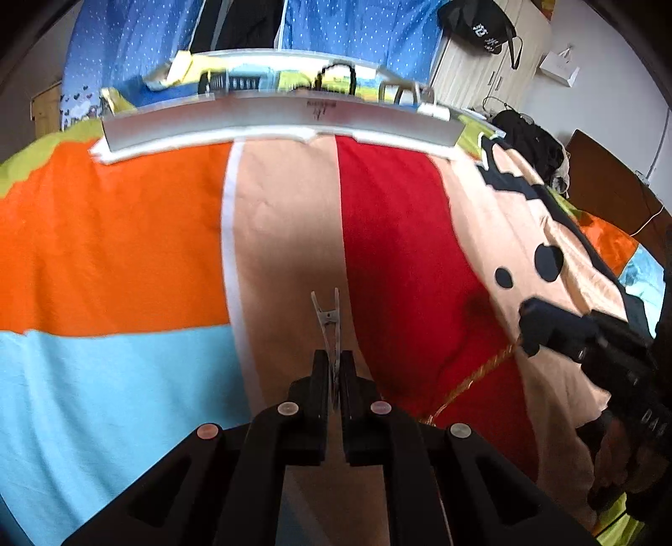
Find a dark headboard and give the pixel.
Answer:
(608, 197)

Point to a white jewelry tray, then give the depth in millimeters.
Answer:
(285, 117), 167 millimeters

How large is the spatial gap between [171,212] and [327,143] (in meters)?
0.132

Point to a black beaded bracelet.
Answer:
(338, 73)

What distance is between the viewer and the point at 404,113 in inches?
7.22

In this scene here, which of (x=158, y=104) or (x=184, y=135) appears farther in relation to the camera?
(x=184, y=135)

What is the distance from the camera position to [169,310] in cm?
12.2

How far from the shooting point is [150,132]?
0.132 meters

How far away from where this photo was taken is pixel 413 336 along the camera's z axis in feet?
0.539

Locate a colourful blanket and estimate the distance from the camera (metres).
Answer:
[125, 234], 0.124 metres

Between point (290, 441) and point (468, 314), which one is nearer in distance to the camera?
point (290, 441)

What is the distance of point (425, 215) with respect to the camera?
0.620 ft

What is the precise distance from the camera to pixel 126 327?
10.9 centimetres

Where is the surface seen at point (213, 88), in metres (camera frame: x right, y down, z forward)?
(-0.086, -0.147, 0.128)

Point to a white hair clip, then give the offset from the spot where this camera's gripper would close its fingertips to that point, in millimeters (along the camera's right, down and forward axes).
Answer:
(328, 318), offset (-2, -20, 10)

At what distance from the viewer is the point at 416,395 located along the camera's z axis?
0.149m

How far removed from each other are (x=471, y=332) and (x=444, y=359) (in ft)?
0.105

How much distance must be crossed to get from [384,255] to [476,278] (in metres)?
0.087

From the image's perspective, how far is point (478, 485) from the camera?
44mm

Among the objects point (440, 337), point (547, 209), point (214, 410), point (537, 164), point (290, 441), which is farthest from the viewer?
point (537, 164)

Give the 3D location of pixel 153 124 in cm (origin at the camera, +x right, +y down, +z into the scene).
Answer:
(-13.5, -12.6, 12.8)

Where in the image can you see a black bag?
(479, 25)

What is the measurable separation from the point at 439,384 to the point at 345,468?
8.3 centimetres
